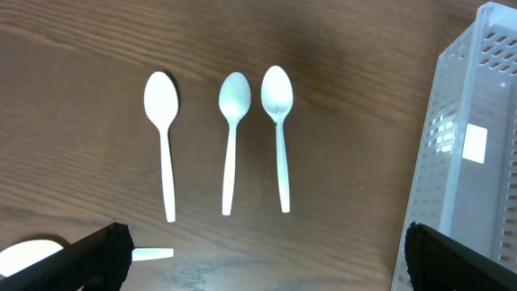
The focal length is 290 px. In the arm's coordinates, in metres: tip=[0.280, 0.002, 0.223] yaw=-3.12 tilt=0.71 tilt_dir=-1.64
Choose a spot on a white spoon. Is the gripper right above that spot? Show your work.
White spoon: pixel (161, 100)
Where the gripper would land: (247, 219)
Offset right in the picture ≈ -0.102 m
Offset up in the picture ≈ 0.131 m
Picture right, in the arm's axes = (cos(yaw), sin(yaw)) = (cos(-3.12), sin(-3.12)) = (-1.000, -0.022)
Picture up, in the arm's axes = (-sin(yaw), cos(yaw)) = (0.022, -1.000)
Move = offset right * picture right + offset up * picture up = -0.102 * (-1.000, -0.022) + 0.131 * (0.022, -1.000) = (0.105, -0.129) m
New position = tip + move = (0.280, 0.002) + (0.105, -0.129) = (0.385, -0.127) m
Distance to move = sqrt(0.105^2 + (-0.129)^2) = 0.166 m
Lined up (within 0.02 m)? 0.166 >= 0.02, so no
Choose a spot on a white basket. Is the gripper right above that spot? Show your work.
White basket: pixel (480, 197)
Where the gripper would land: (247, 219)
Offset right in the picture ≈ 0.272 m
Offset up in the picture ≈ 0.024 m
Picture right, in the arm's axes = (cos(yaw), sin(yaw)) = (cos(-3.12), sin(-3.12)) = (-1.000, -0.022)
Picture up, in the arm's axes = (-sin(yaw), cos(yaw)) = (0.022, -1.000)
Move = offset right * picture right + offset up * picture up = 0.272 * (-1.000, -0.022) + 0.024 * (0.022, -1.000) = (-0.271, -0.030) m
New position = tip + move = (0.280, 0.002) + (-0.271, -0.030) = (0.009, -0.028) m
Distance to move = sqrt((-0.271)^2 + (-0.030)^2) = 0.273 m
Lined up (within 0.02 m)? 0.273 >= 0.02, so no
